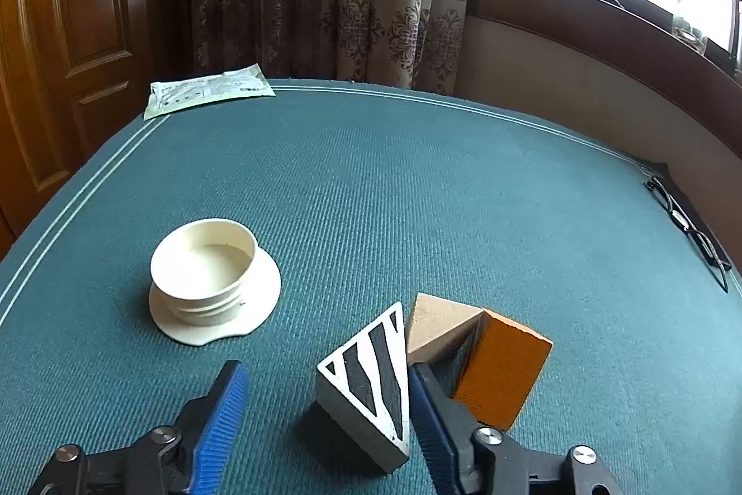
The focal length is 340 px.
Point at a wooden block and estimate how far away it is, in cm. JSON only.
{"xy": [440, 324], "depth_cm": 11.6}
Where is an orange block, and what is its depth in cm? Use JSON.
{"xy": [508, 357], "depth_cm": 11.5}
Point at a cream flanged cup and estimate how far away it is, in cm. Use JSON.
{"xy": [201, 268], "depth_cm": 15.2}
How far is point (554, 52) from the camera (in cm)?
39.1
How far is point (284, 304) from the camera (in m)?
0.156
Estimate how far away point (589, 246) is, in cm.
19.4
